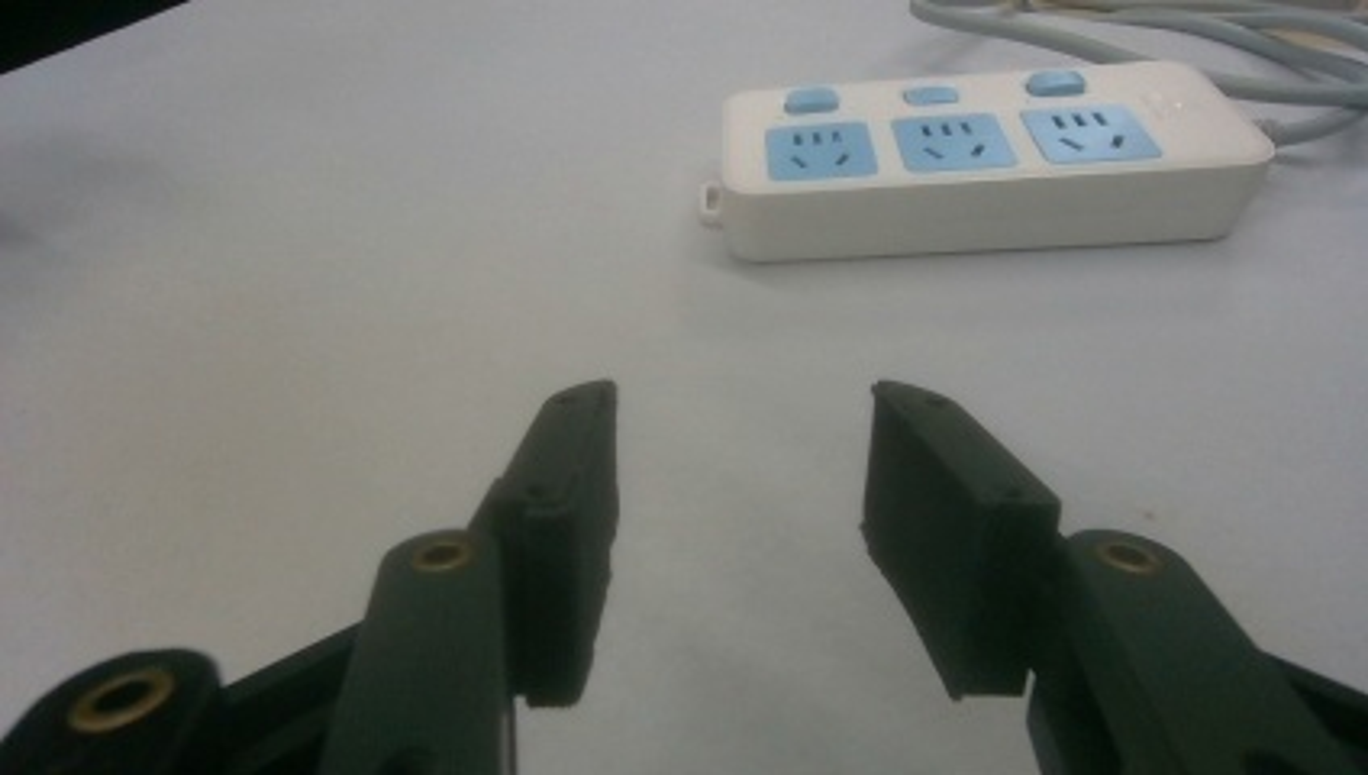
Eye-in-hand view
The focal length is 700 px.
**Quick question, how long is the power strip?
a. 0.163 m b. 0.081 m c. 0.040 m**
a

**how far away is the power strip from the camera in this shot
a. 0.215 m b. 0.138 m c. 0.523 m d. 0.335 m**
a

